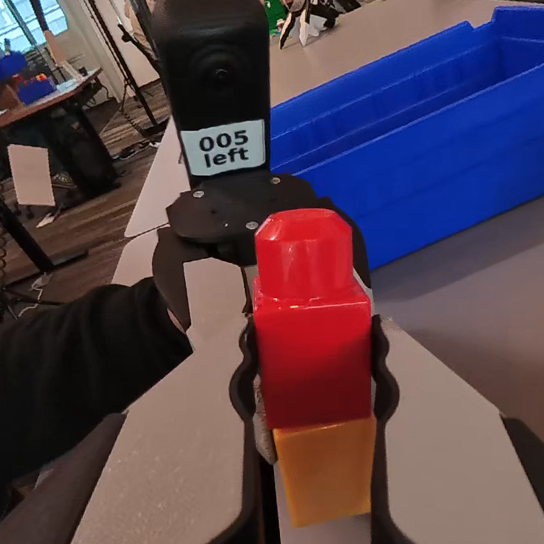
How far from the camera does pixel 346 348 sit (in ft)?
0.411

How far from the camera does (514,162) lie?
14.48 inches

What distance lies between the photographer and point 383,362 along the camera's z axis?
0.107 m

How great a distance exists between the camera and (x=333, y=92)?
528mm

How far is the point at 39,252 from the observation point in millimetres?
3135

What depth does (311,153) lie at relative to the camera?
54.2cm

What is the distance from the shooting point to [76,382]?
0.332 metres

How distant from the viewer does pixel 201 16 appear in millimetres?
205

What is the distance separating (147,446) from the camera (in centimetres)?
8.4
